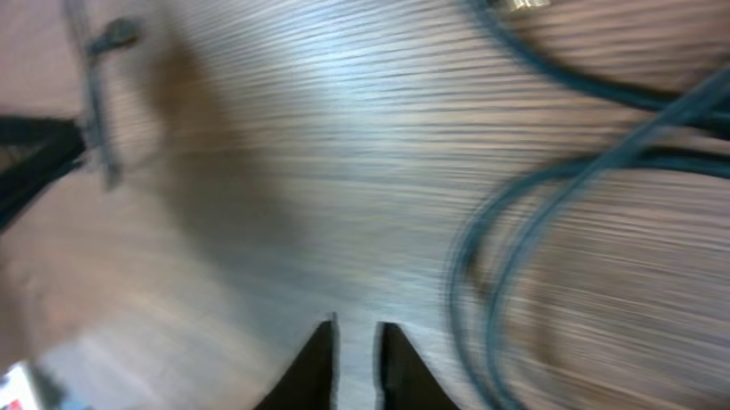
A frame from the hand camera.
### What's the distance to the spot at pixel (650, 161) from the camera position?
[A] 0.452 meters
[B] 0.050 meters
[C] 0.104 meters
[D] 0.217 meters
[C] 0.104 meters

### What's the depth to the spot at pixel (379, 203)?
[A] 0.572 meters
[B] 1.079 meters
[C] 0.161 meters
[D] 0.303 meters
[C] 0.161 meters

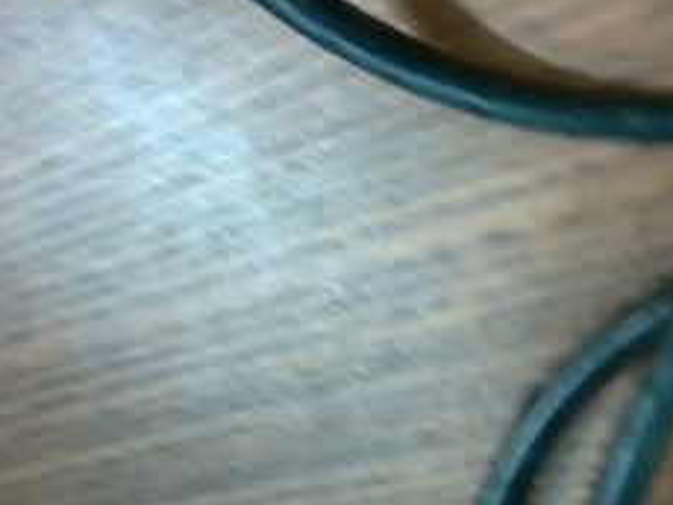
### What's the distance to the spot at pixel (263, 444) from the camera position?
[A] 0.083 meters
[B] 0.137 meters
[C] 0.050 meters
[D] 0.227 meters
[B] 0.137 meters

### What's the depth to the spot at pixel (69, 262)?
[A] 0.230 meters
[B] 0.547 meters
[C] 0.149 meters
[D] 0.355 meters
[C] 0.149 meters

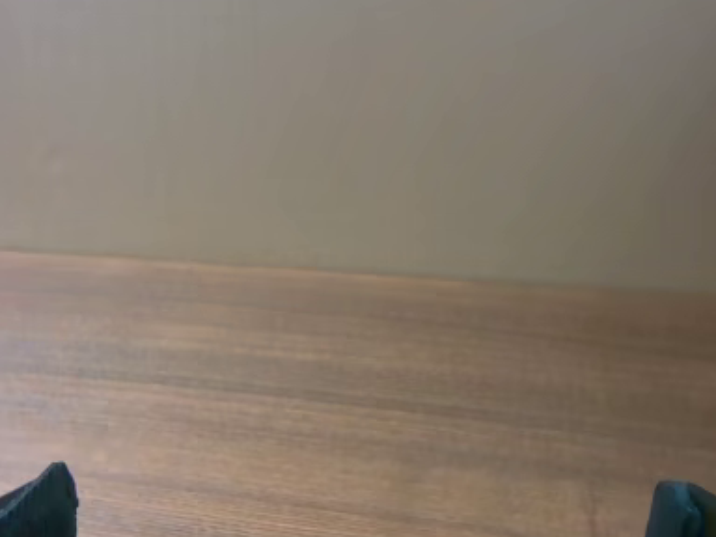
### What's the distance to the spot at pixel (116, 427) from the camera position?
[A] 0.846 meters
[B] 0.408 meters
[B] 0.408 meters

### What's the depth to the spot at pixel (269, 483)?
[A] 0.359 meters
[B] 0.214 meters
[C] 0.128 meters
[A] 0.359 meters

